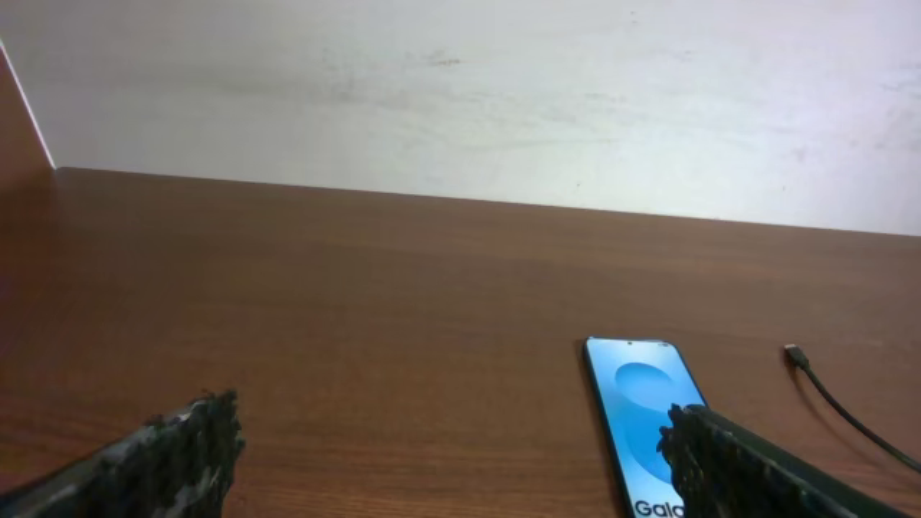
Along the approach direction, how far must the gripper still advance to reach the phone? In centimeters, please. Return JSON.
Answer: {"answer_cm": 19.6}
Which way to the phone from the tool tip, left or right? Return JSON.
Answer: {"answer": "right"}
